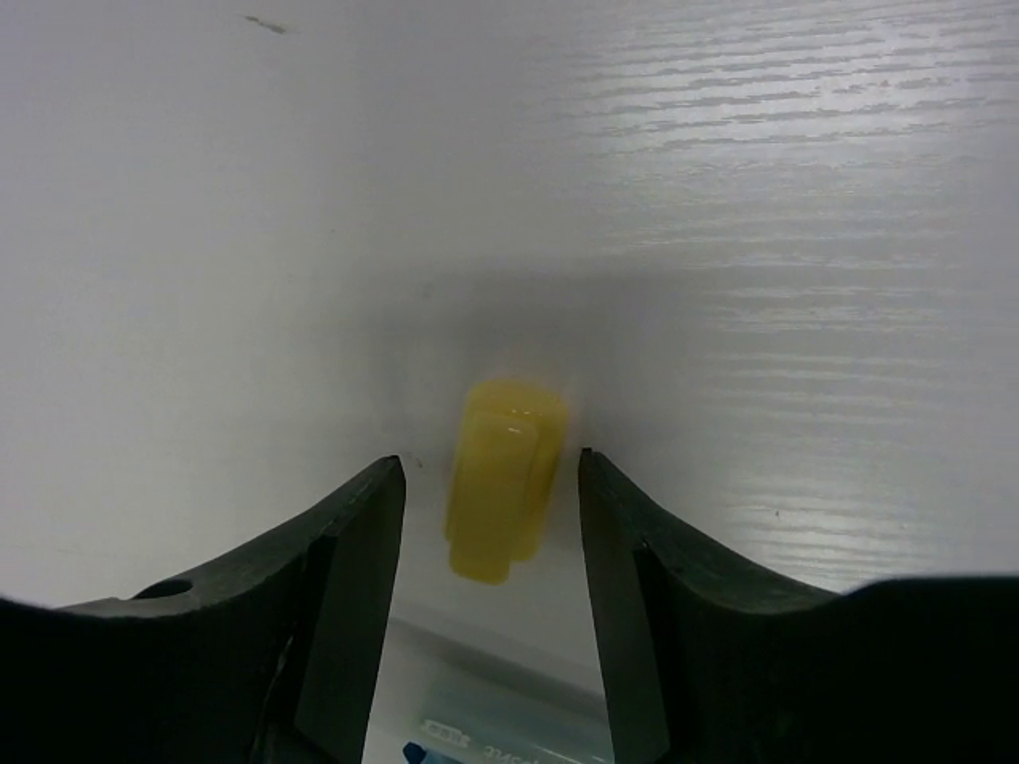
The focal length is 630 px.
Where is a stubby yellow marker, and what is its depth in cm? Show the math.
Position in the image: (515, 420)
Edge pixels: (485, 581), (522, 382)
Apparent span = sqrt((522 - 485)^2 + (581 - 382)^2) = 202 px
Physical span: about 4.8 cm
Distance from the camera = focal length * physical span / apparent span = 630 * 4.8 / 202 = 15.0 cm
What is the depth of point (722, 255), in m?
0.134
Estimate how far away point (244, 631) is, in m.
0.062
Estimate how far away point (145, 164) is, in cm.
15.3
